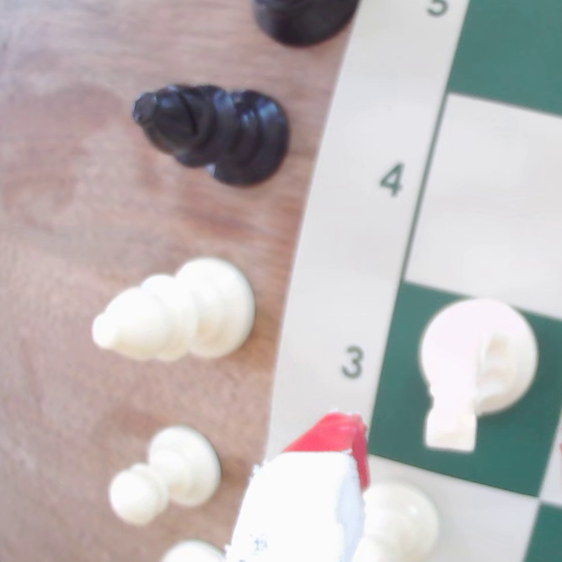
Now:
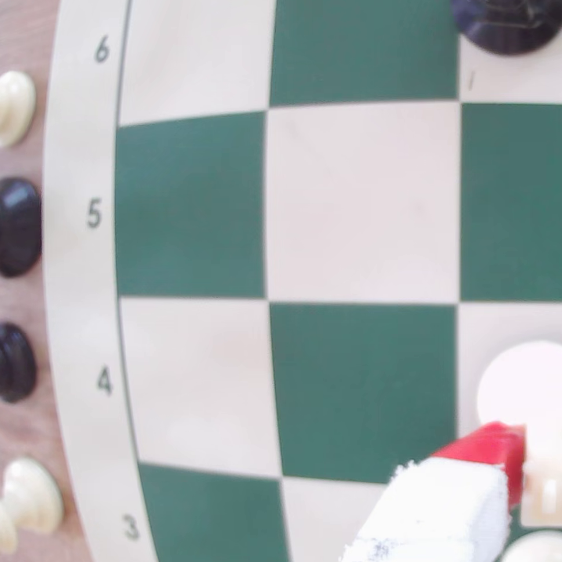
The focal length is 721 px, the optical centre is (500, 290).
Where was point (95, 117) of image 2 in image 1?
out of view
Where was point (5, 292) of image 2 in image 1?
[269, 61]
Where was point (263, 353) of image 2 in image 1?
out of view
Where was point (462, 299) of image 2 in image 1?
out of view
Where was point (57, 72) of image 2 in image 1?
out of view
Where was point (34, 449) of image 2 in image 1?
[236, 249]
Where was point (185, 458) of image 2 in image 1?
[471, 283]
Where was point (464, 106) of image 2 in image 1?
out of view
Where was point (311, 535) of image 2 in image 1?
out of view
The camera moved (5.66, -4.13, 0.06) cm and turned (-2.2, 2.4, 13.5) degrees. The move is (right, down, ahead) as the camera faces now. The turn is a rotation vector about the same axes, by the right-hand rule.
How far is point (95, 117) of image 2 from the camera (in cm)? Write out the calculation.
Match in image 1: out of view, so can't triangulate
Estimated depth ≈ 12.9 cm
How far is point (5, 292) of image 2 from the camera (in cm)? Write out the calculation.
Match in image 1: (269, 61)
Lens distortion: too large to triangulate
Estimated depth ≈ 13.5 cm
